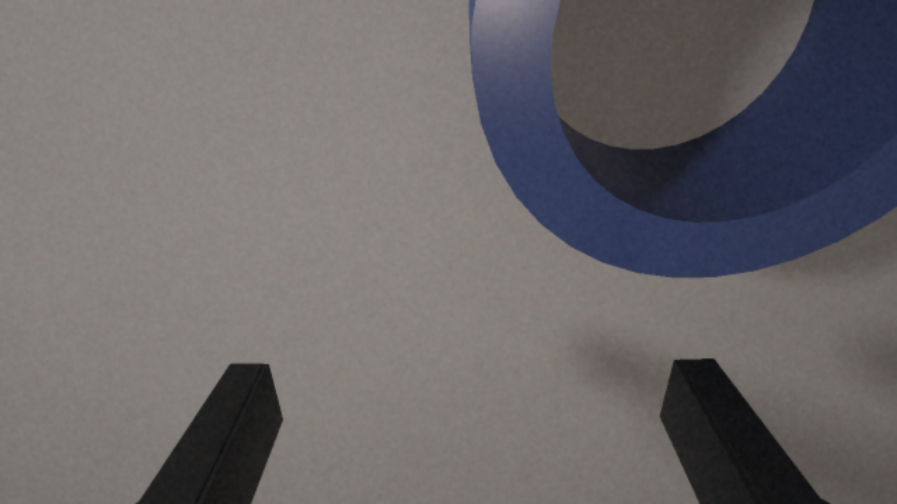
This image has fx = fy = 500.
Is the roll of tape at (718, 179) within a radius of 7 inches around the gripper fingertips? Yes.
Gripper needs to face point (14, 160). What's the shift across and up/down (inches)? 5.7 to the left, 1.0 up
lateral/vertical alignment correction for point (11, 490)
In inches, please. 8.9 to the left, 6.0 down
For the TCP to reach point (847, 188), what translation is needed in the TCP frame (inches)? 3.2 to the right, 1.4 up, 0.9 forward
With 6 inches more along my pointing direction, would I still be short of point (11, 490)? No.
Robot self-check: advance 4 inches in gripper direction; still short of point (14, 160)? No.
